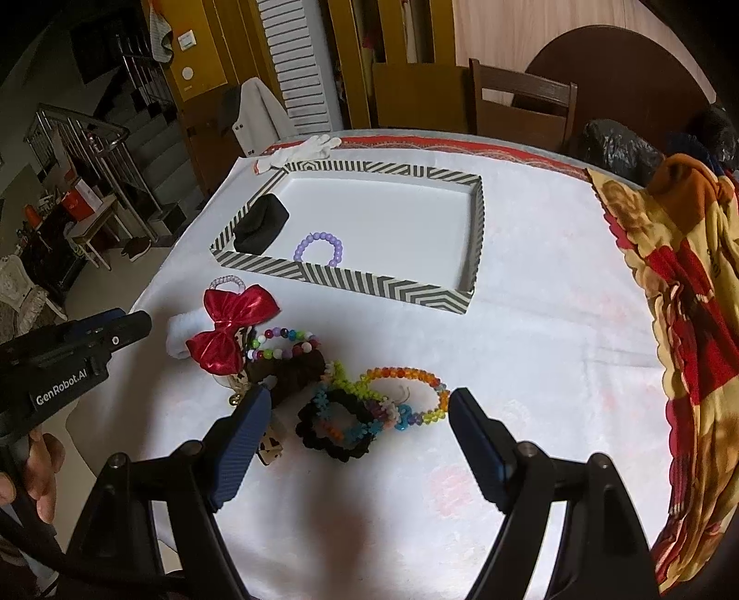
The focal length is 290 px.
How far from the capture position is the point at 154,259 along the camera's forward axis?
174.5 cm

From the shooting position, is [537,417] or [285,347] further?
[285,347]

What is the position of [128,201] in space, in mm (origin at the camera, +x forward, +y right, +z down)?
(1558, -1814, -912)

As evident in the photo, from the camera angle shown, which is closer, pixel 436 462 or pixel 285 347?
pixel 436 462

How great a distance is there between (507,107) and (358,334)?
0.921 metres

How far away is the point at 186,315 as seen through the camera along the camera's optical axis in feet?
0.925

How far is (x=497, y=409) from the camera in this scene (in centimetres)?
21.8

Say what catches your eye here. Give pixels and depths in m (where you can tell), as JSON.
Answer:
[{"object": "black flower scrunchie", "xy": [339, 424], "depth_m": 0.228}, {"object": "brown scrunchie", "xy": [291, 371], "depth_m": 0.244}, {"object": "purple bead bracelet", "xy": [318, 247]}, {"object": "red bow", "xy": [228, 327], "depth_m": 0.265}, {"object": "multicolour bead bracelet", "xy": [281, 343]}, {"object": "orange bead bracelet", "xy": [406, 392]}]

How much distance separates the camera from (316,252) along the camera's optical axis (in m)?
0.346

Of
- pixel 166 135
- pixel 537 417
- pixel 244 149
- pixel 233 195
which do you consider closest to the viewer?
pixel 537 417

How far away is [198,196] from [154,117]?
1511 mm

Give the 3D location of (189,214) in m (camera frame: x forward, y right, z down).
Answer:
(1.992, -1.428, -0.859)

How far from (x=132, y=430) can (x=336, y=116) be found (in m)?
1.299

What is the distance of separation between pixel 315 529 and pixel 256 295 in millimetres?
236

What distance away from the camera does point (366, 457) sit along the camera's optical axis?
8.42 inches

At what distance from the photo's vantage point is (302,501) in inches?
7.78

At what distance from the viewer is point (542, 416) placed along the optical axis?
0.206m

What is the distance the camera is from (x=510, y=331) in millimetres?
256
